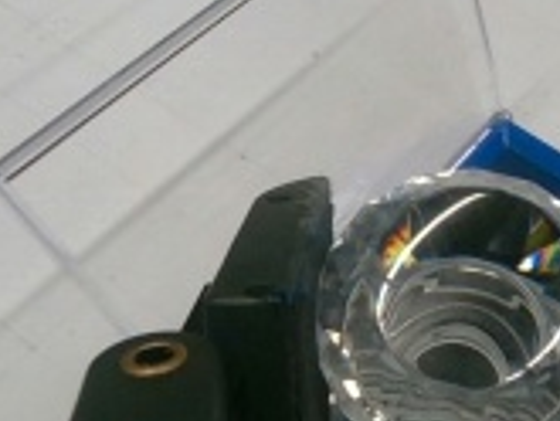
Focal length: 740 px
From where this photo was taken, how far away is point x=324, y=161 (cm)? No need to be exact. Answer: 26 cm
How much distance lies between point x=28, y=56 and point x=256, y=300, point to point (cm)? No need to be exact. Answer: 24 cm
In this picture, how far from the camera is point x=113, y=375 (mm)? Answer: 78 mm
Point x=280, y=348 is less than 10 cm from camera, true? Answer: yes
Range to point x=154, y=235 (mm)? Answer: 246 mm
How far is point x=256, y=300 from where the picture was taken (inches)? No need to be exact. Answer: 3 in
